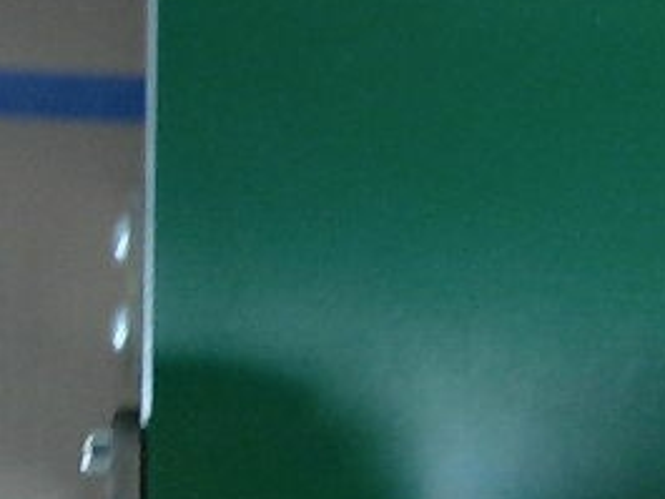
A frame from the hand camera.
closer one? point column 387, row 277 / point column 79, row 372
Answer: point column 387, row 277
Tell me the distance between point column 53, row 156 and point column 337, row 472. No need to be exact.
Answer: 106 mm
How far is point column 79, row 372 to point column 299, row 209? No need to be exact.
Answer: 91 mm
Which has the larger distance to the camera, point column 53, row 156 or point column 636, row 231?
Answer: point column 53, row 156
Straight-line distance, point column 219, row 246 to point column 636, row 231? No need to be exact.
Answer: 71 mm
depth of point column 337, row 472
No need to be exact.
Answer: 193 mm
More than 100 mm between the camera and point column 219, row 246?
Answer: yes
